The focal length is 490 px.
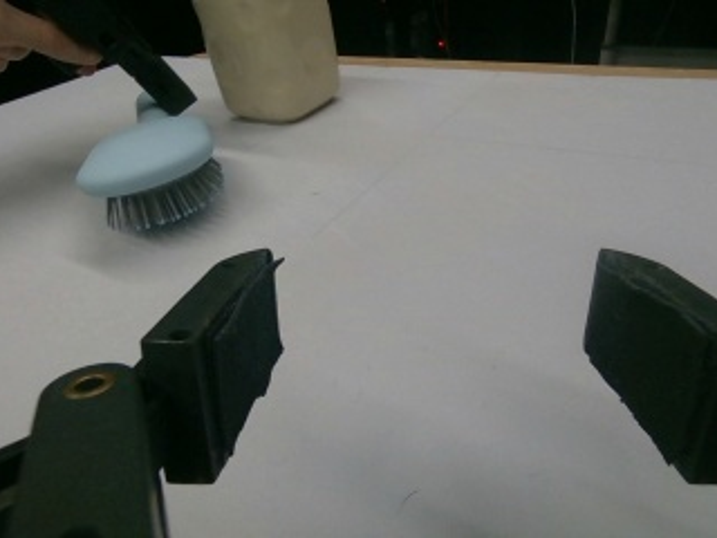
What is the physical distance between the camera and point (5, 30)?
295mm

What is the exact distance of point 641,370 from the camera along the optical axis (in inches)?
3.22

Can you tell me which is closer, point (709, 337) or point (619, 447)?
point (709, 337)

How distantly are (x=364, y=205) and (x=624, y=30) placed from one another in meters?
1.546

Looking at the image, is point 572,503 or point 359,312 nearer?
point 572,503

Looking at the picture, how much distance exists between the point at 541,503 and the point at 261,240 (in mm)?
179

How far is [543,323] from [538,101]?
0.786ft

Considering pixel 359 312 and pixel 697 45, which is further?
pixel 697 45

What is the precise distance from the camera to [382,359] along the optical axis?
7.00 inches

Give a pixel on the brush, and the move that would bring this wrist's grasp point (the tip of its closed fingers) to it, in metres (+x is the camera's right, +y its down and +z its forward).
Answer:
[149, 153], offset (-0.122, -0.064, 0.140)

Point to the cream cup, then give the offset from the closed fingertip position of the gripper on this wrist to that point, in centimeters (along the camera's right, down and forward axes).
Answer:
(265, 57), offset (-8.3, -15.8, 24.2)

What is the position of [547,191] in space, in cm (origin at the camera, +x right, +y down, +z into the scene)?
(10.1, -4.1, 25.3)

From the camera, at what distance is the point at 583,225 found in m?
0.224

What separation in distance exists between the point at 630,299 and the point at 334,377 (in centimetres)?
11.3

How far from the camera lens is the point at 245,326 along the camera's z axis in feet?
0.266

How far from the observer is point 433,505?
0.133m

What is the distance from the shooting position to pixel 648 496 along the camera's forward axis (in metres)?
0.125

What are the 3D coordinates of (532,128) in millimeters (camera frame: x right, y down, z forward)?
(117, -94, 320)

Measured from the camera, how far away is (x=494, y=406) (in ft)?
0.506
